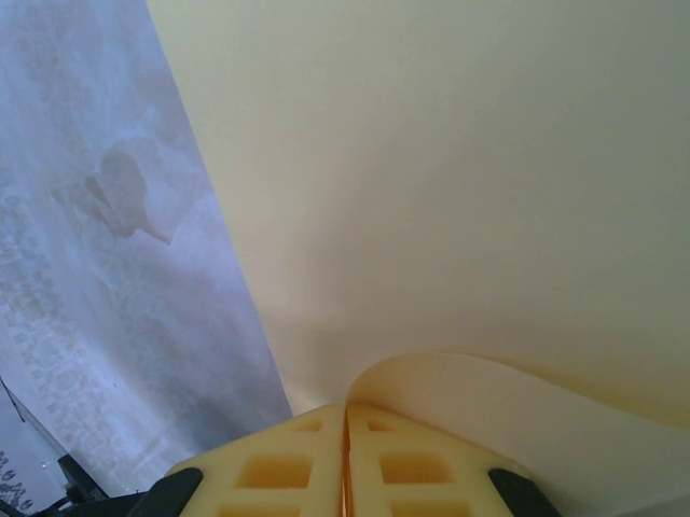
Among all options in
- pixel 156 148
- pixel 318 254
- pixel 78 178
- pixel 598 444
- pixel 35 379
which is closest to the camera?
pixel 598 444

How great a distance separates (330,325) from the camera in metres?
0.087

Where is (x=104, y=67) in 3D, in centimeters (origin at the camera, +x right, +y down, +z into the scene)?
(-5.9, -4.8, 10.3)

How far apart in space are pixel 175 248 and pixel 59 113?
6.0 cm

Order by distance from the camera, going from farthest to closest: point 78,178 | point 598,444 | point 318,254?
point 78,178 → point 318,254 → point 598,444

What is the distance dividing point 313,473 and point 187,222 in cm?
7.0

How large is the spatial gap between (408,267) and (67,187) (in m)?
0.135

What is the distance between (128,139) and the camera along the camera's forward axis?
0.357 ft

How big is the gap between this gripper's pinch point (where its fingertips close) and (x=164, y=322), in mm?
77

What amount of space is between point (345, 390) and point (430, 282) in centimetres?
3.7

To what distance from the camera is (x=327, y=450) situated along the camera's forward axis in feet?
0.224

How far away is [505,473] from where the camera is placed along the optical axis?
6.1 cm

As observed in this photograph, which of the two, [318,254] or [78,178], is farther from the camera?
[78,178]

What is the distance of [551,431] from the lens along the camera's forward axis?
63 mm

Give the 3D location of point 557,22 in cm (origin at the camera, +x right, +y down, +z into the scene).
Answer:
(2.3, -2.6, 4.5)

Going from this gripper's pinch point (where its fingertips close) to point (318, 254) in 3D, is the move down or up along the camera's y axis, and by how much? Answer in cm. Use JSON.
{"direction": "up", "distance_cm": 3.7}

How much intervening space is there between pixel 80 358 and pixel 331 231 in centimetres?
21.5

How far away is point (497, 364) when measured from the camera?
0.065 metres

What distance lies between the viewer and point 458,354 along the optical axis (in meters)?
0.069

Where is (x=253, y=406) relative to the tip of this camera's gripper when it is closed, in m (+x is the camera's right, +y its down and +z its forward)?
(-0.027, 0.006, 0.028)

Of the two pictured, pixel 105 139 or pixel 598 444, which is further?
pixel 105 139

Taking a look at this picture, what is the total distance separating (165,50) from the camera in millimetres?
86

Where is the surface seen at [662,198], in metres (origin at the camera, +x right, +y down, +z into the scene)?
(0.034, -0.007, 0.045)

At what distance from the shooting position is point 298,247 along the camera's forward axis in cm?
8.4

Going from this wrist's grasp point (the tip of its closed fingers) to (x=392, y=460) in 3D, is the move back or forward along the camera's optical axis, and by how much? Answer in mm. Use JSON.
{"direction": "back", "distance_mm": 24}

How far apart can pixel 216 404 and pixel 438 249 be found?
10.4 centimetres

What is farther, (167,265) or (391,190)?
(167,265)
